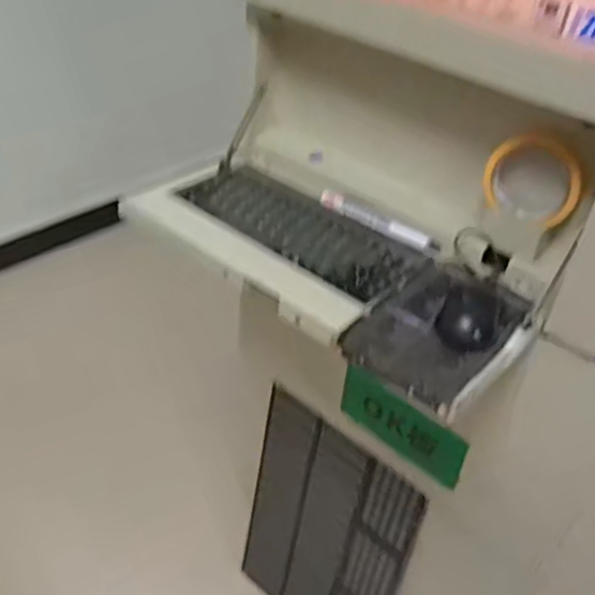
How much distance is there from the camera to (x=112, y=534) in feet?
4.94

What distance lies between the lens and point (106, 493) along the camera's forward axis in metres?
1.54

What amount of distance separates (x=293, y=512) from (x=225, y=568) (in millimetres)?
370

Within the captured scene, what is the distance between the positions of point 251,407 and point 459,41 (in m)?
1.07

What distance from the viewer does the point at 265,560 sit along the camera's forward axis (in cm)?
125.7

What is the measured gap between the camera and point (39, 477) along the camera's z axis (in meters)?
1.55

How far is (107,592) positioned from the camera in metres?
1.44

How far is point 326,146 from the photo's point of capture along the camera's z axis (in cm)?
86.2

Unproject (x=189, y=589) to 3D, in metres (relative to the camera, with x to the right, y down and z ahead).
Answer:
(-0.224, 0.603, 1.438)

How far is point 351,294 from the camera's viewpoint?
0.69 meters

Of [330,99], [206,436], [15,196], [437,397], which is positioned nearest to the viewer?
[437,397]

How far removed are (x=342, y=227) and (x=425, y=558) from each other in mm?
545

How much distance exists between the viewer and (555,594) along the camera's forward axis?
91.5cm

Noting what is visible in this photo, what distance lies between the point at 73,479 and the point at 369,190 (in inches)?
40.97

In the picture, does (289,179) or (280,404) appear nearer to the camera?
(289,179)

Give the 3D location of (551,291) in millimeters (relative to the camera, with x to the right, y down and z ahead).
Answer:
(249, -6, 689)

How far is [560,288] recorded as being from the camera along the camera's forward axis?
681mm

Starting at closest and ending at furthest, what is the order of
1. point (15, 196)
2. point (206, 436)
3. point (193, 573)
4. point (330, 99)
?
point (330, 99) < point (193, 573) < point (206, 436) < point (15, 196)

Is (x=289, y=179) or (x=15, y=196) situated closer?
(x=289, y=179)

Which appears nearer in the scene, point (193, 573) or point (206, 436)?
point (193, 573)

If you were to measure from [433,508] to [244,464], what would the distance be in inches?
25.90

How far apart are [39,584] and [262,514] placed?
0.55 m

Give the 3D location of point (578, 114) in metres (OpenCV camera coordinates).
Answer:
(0.239, -0.156, 0.599)
